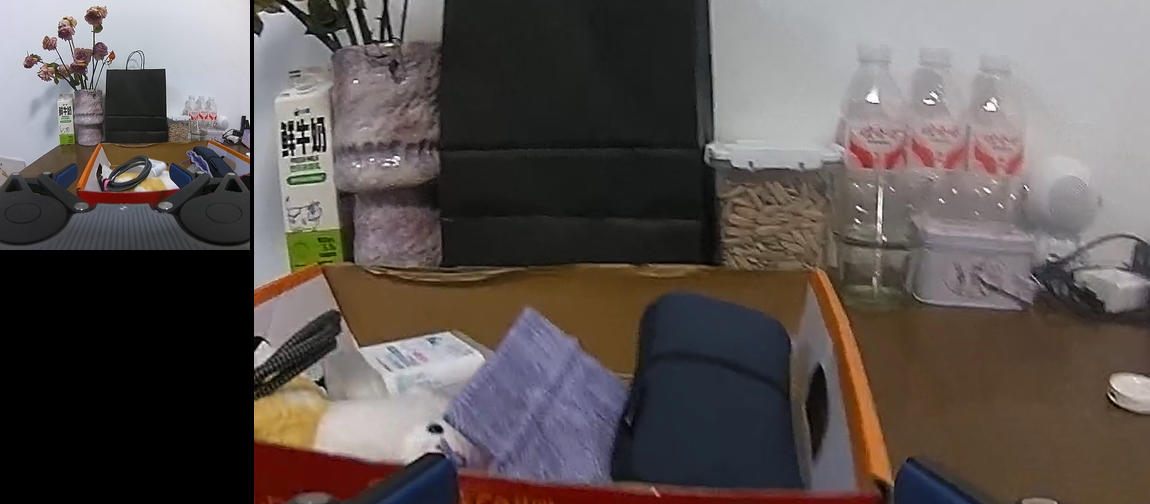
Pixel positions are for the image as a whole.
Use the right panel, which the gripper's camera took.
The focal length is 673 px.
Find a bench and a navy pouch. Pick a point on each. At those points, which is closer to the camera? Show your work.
Bench: at (1039, 417), depth: about 34.3 cm
Navy pouch: at (711, 399), depth: about 25.5 cm
Depths: 25.5 < 34.3
Closer to the camera: navy pouch
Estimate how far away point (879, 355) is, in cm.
44.2
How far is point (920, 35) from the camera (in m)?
0.604
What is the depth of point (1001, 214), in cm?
58.7
